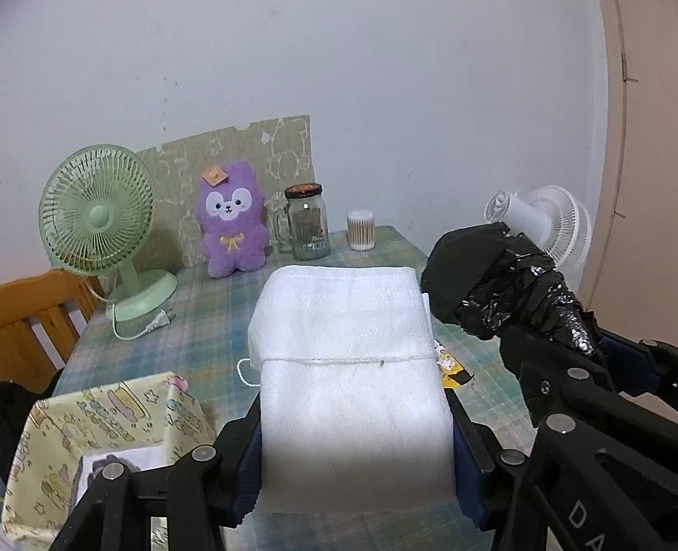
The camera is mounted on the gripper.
Is it more than 10 in from the camera to the green-blue checked cloth at (203,319)?
yes
How much distance separates the camera from the folded white fluffy towel at (353,356)? No need to be exact.
~4 in
How far from the camera would you say pixel (361,278) is? No need to be exact.
~5 in
Is pixel (576,325) less than 2 in away from where the picture was taken?
no
What is the range offset of pixel (413,167) behind pixel (155,86)? No need to be exact.
~10 in
What's the depth to pixel (455,291)? No need to be exact.
~5 in
